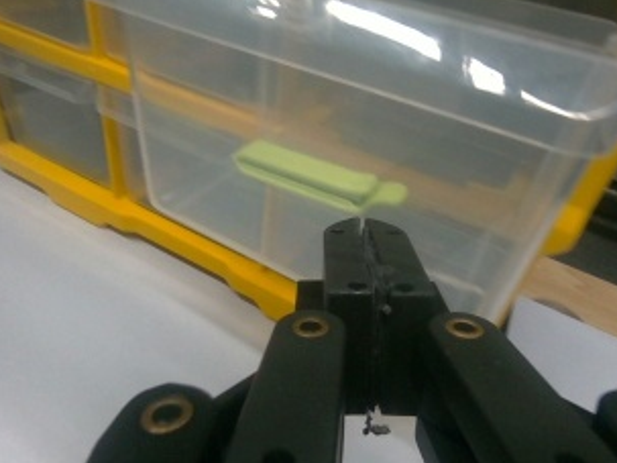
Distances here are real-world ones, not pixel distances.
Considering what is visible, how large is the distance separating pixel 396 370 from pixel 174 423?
0.041 metres

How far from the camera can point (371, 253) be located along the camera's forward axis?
0.322ft

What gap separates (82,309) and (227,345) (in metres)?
0.089

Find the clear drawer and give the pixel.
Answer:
[375, 141]

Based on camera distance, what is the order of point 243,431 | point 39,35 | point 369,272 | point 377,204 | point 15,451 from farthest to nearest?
point 39,35, point 15,451, point 377,204, point 369,272, point 243,431

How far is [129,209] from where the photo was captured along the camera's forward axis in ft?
0.991

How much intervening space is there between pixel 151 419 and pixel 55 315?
23.6 cm

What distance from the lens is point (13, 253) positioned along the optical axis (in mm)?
289

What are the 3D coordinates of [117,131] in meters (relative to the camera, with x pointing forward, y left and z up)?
(0.276, 0.119, 0.062)

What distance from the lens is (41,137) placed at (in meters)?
0.325

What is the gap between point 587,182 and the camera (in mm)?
155

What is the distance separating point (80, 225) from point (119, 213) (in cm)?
4.2

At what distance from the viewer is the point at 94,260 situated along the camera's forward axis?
29.4 centimetres

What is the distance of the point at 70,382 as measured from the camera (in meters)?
0.224

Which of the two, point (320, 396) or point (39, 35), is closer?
point (320, 396)

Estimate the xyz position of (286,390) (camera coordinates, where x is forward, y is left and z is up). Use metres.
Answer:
(0.059, 0.003, -0.021)

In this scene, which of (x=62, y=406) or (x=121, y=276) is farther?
(x=121, y=276)

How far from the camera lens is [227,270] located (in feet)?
0.899
